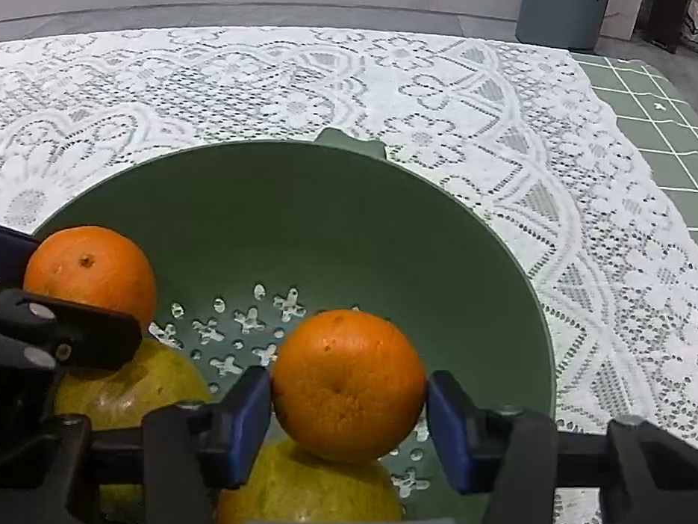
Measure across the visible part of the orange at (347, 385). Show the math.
Real size ≈ 4.1 cm
Edges: (322, 457), (373, 315)
Size in the image = √((373 - 322)² + (457 - 315)²) = 151 px
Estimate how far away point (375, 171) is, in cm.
23.4
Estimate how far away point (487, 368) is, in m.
0.202
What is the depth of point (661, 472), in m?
0.075
